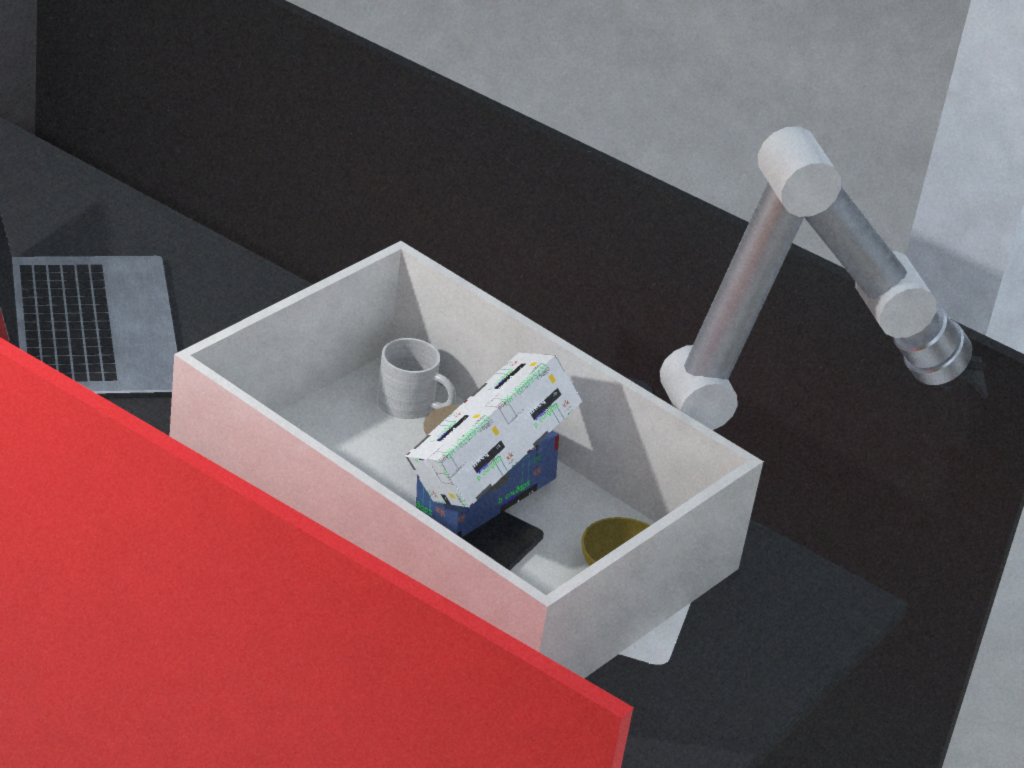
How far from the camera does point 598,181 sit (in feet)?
11.747

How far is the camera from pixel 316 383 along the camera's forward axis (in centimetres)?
336.1

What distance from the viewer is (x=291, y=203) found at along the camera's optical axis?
13.015 ft

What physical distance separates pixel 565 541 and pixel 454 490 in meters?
0.193

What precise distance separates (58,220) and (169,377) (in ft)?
1.329

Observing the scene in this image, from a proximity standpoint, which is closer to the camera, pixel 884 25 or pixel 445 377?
pixel 445 377

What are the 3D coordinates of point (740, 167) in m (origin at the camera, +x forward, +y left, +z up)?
(5.498, -0.487, 0.461)

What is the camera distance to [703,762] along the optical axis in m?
2.908

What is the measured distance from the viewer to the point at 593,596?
2908mm

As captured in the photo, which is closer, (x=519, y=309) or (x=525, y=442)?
(x=525, y=442)

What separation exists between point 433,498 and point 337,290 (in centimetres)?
33.5

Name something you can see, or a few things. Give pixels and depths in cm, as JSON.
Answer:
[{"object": "laptop", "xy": [92, 319], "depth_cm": 341.8}, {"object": "mug", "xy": [411, 379], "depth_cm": 330.8}]

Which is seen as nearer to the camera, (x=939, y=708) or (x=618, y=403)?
(x=618, y=403)

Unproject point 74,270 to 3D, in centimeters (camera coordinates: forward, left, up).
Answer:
(350.4, 59.4, 15.4)

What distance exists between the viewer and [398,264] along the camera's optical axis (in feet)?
11.071

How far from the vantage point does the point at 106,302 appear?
11.330 ft

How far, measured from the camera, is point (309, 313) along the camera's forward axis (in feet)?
10.732

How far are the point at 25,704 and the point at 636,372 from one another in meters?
1.057
